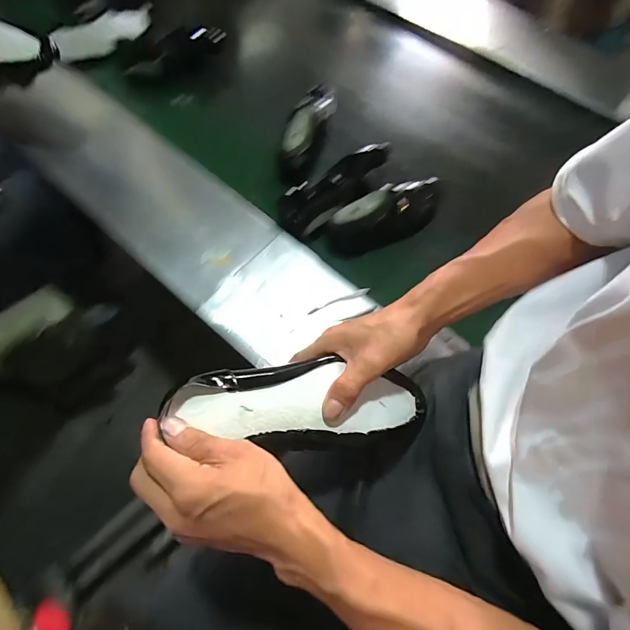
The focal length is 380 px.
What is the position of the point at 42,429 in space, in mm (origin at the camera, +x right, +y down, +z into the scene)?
(-916, 384, 1267)

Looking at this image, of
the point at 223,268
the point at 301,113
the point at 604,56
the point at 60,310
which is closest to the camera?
the point at 223,268

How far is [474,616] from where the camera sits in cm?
27.7

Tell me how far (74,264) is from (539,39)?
1424mm

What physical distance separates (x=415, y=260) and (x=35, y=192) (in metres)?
0.853

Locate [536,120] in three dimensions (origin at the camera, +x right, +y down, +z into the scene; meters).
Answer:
(0.531, -0.464, 0.902)

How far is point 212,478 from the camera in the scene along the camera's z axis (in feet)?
0.887

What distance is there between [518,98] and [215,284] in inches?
34.01

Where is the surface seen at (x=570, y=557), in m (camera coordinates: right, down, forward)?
(0.202, 0.192, 0.298)

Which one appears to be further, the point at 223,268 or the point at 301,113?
the point at 301,113

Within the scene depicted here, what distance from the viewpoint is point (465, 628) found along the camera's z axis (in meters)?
0.268

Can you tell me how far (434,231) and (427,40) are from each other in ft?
2.127

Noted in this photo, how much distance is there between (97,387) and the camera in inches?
51.15

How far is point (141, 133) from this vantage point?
0.883 meters

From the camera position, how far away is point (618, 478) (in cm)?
26.9

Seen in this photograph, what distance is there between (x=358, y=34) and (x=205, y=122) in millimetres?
475

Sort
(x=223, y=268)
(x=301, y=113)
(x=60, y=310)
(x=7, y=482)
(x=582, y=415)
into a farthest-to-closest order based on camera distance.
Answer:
(x=7, y=482)
(x=60, y=310)
(x=301, y=113)
(x=223, y=268)
(x=582, y=415)

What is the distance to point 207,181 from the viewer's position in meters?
0.829

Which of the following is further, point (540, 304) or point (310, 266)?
point (310, 266)

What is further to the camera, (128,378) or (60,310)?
(128,378)

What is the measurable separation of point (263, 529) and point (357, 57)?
1.083 m

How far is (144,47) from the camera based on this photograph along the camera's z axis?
36.29 inches

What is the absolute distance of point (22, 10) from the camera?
1.310 metres
